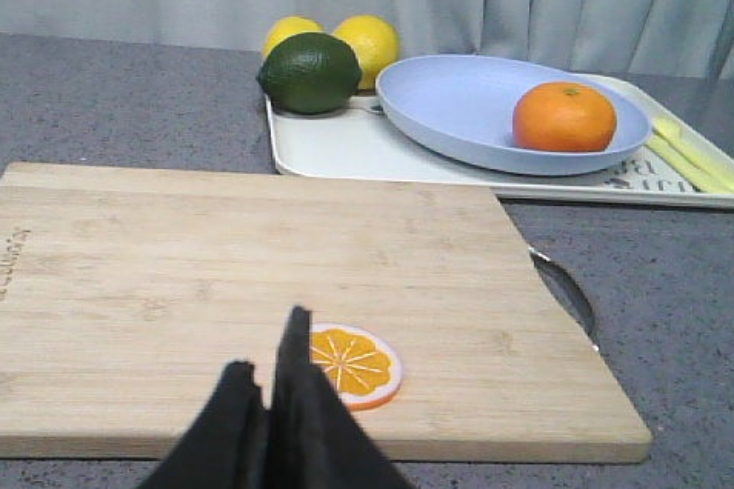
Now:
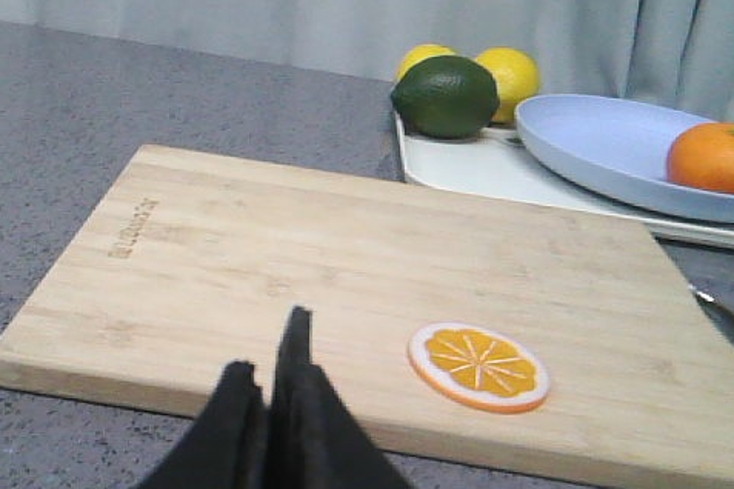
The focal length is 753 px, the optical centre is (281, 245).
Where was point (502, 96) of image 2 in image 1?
[364, 66]
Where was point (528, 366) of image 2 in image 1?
[384, 359]
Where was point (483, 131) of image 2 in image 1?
[350, 101]
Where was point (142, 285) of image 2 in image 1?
[19, 328]
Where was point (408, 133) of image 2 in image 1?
[278, 112]
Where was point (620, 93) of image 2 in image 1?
[477, 45]
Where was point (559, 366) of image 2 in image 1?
[412, 353]
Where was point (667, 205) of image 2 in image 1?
[513, 166]
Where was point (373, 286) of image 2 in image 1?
[244, 295]
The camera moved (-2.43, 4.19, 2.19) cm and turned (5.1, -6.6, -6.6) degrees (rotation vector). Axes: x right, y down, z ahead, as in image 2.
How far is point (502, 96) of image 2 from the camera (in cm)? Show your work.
Match in image 1: (364, 66)
Lens distortion: small
Without the rotation = (364, 66) rotated by (-5.1, 6.6, 6.6) degrees = (468, 148)
Disparity in y = 148 - 96 = 52 px
Pixels from centre = 148 - 245 = -97 px
Depth = (focal length * move down - pixels from centre * move ahead) / disparity = (753 * 4.19 - (-97) * 2.19) / 52 = (3155.07 - (-212.43)) / 52 = 3367.5 / 52 = 64.8 cm
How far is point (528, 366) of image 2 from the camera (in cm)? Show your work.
Match in image 1: (384, 359)
Lens distortion: small
Without the rotation = (384, 359) rotated by (-5.1, 6.6, 6.6) degrees = (458, 449)
Disparity in y = 449 - 366 = 83 px
Pixels from centre = 449 - 245 = 204 px
Depth = (focal length * move down - pixels from centre * move ahead) / disparity = (753 * 4.19 - 204 * 2.19) / 83 = (3155.07 - 446.76) / 83 = 2708.31 / 83 = 32.6 cm
